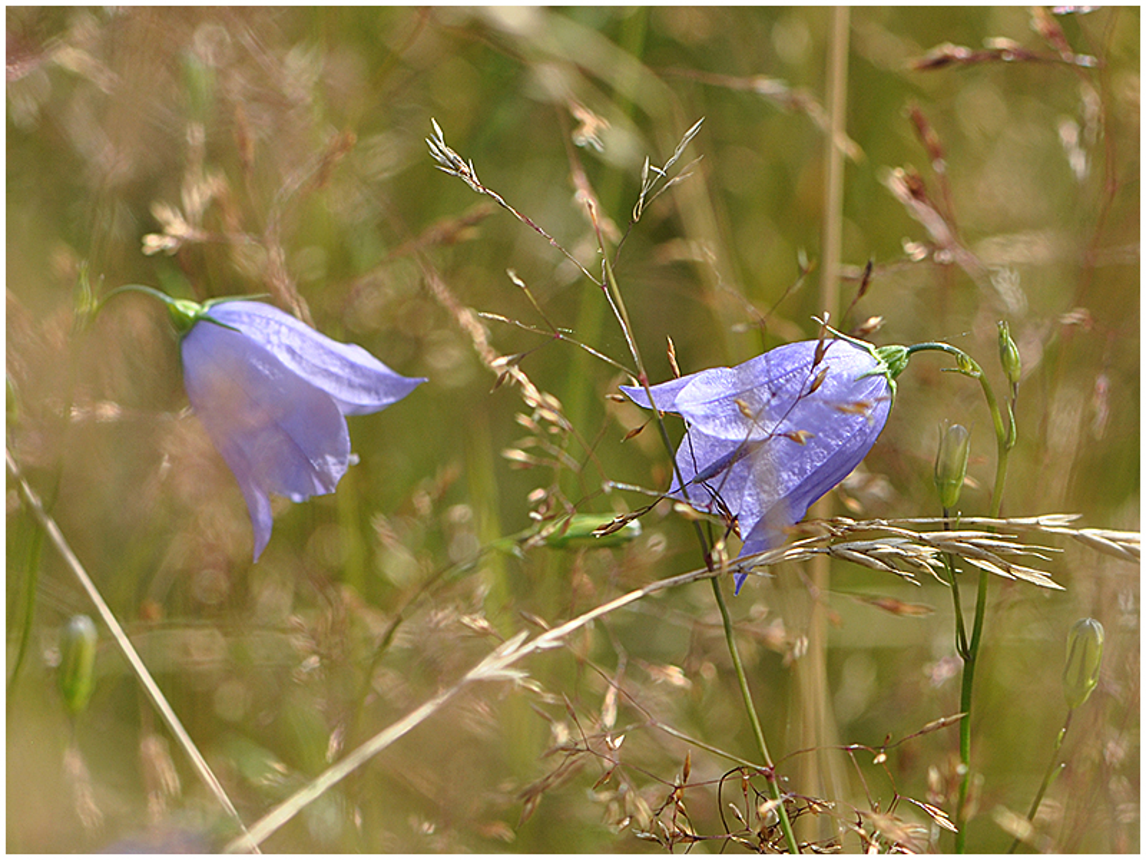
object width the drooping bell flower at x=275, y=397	14 mm.
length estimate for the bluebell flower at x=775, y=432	21 mm.
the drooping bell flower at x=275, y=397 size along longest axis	26 mm.
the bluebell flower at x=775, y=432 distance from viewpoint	102 mm.
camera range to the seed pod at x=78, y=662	116 mm.
